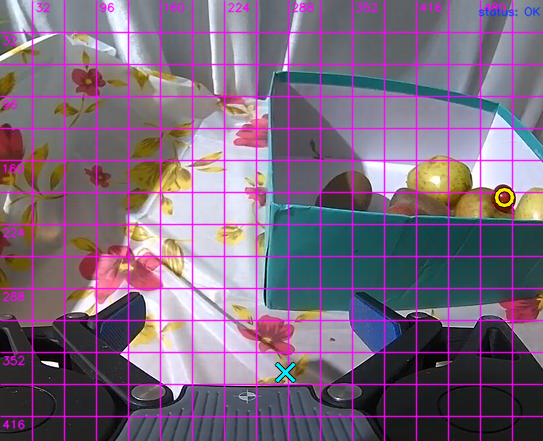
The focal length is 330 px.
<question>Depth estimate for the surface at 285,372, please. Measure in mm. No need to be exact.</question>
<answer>215 millimetres</answer>
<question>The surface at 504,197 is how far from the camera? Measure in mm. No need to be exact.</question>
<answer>251 millimetres</answer>
